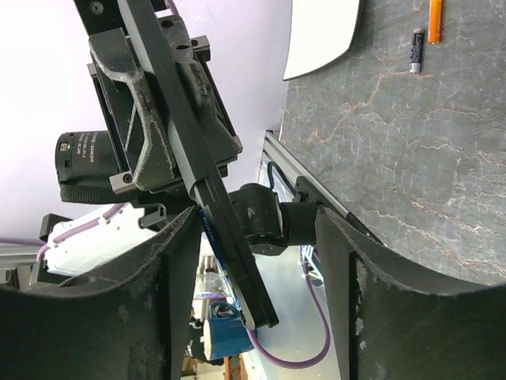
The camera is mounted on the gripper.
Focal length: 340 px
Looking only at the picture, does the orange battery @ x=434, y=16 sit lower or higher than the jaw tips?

higher

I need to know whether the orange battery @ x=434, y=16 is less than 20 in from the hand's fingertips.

yes

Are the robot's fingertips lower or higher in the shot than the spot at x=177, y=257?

higher

